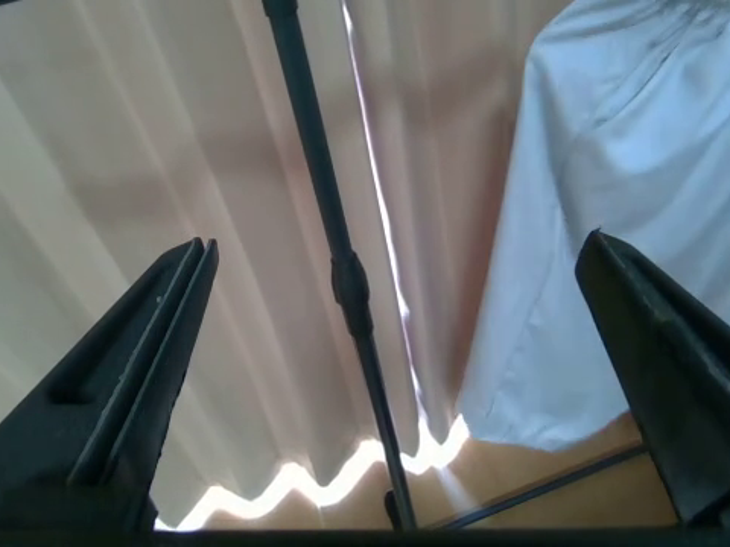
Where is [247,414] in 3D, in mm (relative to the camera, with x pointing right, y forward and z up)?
(-241, 1010, -286)

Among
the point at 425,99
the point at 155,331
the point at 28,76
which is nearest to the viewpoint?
the point at 155,331

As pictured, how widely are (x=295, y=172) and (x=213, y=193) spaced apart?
0.394 ft

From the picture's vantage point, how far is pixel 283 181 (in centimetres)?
73.1

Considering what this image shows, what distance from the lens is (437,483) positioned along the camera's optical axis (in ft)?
3.651

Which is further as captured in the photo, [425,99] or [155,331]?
[425,99]

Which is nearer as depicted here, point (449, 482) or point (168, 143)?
point (168, 143)

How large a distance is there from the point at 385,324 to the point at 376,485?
467 millimetres

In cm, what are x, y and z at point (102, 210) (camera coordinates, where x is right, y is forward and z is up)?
(-34.7, 65.1, 8.4)

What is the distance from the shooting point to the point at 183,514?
1.150m

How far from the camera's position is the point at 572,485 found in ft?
3.428

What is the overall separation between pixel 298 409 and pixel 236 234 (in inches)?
18.08

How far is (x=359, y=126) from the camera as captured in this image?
2.165ft

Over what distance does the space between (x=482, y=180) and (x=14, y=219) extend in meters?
0.657

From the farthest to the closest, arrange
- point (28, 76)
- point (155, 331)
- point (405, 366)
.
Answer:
1. point (405, 366)
2. point (28, 76)
3. point (155, 331)

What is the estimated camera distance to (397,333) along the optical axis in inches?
36.11

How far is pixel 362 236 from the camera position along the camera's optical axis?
77.7 centimetres

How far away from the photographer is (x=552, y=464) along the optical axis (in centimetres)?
109.4

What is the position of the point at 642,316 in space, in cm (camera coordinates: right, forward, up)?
(6.1, 10.9, -0.9)

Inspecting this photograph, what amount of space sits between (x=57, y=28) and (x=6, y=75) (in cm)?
7.5

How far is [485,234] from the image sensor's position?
0.833m

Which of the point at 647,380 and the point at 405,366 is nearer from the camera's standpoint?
the point at 647,380

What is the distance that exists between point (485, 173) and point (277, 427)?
2.272ft
